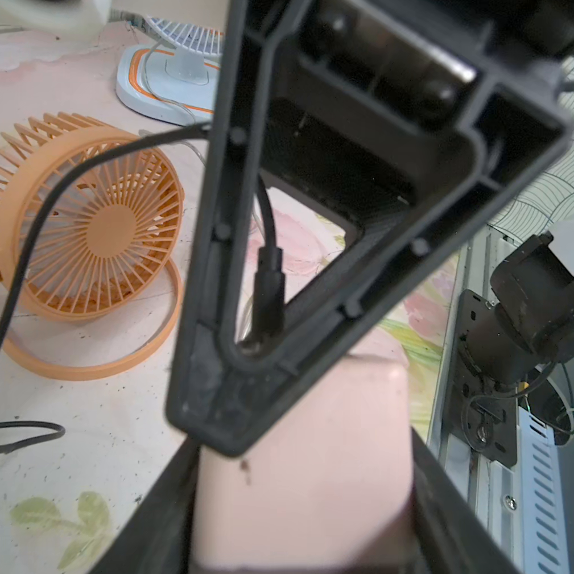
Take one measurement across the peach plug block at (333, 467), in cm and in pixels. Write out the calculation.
True size ~ 4.0 cm
Endpoints: (200, 471), (412, 465)
Apparent size = sqrt((412 - 200)**2 + (471 - 465)**2) = 212 px
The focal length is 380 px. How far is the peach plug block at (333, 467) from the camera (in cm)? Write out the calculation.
Depth = focal length * true size / apparent size = 380 * 4.0 / 212 = 7.2 cm
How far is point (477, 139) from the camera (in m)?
0.062
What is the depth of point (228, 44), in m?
0.060
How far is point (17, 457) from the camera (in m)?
0.234
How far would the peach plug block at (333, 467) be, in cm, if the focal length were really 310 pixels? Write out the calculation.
Depth = focal length * true size / apparent size = 310 * 4.0 / 212 = 5.8 cm
